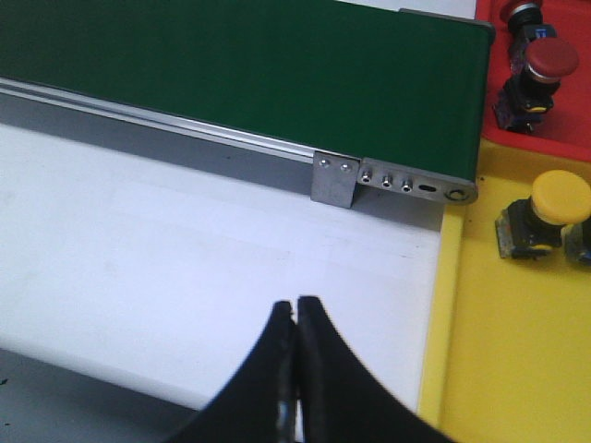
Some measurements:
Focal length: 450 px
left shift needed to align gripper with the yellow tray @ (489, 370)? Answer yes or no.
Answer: no
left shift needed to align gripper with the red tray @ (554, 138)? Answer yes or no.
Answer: no
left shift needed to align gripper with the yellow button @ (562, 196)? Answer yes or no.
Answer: no
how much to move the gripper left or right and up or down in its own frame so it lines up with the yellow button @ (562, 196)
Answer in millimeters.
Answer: 165 mm right; 22 mm down
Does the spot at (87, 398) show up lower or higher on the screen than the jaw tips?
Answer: lower
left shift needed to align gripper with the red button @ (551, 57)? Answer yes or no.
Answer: no
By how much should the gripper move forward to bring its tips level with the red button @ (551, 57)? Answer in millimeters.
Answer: about 264 mm
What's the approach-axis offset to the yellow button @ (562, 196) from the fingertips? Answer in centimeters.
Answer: about 17.7 cm
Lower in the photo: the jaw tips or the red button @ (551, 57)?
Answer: the jaw tips
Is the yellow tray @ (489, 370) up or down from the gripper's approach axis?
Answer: down
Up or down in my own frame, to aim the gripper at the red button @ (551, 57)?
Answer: up
